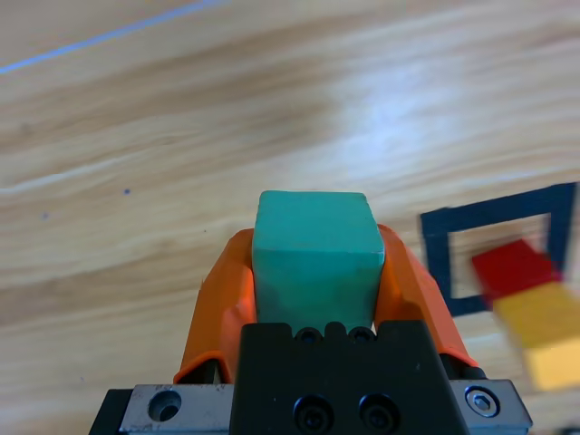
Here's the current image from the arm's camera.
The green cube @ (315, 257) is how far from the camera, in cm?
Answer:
About 11.0 centimetres from the camera.
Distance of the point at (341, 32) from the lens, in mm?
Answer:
Somewhere near 189 millimetres.
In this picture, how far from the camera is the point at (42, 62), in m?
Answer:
I'd estimate 0.202 metres.
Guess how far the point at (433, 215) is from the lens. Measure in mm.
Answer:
Depth: 241 millimetres.
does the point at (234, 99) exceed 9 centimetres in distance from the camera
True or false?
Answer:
True
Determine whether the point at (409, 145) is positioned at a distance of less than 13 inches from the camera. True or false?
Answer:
True
